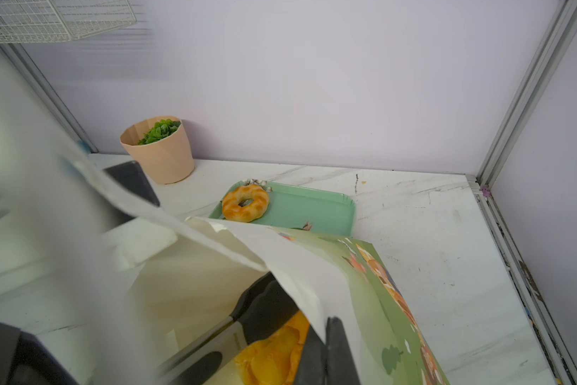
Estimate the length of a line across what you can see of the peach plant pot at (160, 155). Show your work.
Real size ~ 16.3 cm
Opposite edges: (147, 119), (169, 183)
Size in pixels = sqrt((169 - 147)**2 + (183 - 119)**2) = 68 px
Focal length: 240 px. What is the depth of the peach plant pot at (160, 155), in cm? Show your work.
Depth = focal length * real size / size in pixels = 240 * 16.3 / 68 = 57.5 cm
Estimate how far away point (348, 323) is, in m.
0.095
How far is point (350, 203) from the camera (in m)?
0.538
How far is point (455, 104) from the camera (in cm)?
53.3
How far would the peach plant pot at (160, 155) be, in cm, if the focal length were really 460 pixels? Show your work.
Depth = focal length * real size / size in pixels = 460 * 16.3 / 68 = 110.3 cm
